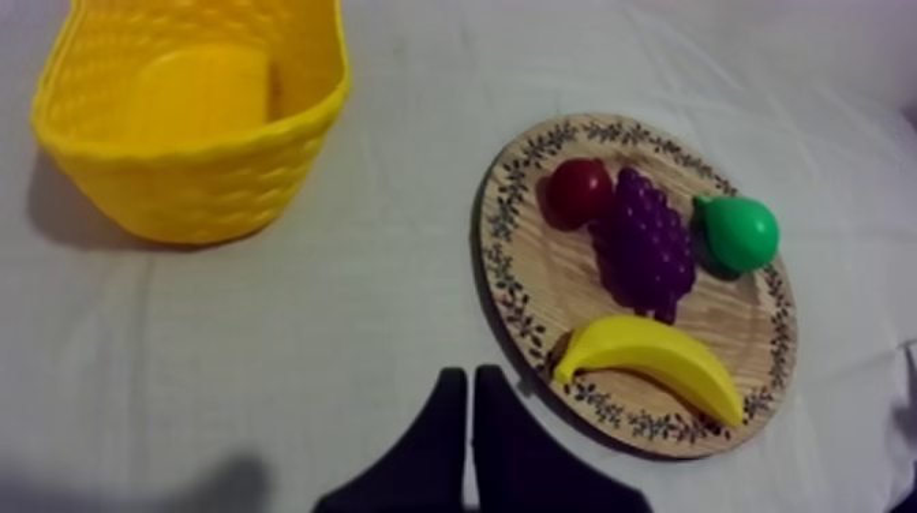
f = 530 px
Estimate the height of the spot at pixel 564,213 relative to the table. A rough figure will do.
It's 2 centimetres up.
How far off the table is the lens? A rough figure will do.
The camera is at 32 centimetres.
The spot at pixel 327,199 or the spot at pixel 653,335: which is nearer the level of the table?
It's the spot at pixel 327,199.
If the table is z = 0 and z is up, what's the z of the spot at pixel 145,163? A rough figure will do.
Its height is 11 centimetres.
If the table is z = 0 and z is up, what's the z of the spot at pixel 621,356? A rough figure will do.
Its height is 3 centimetres.
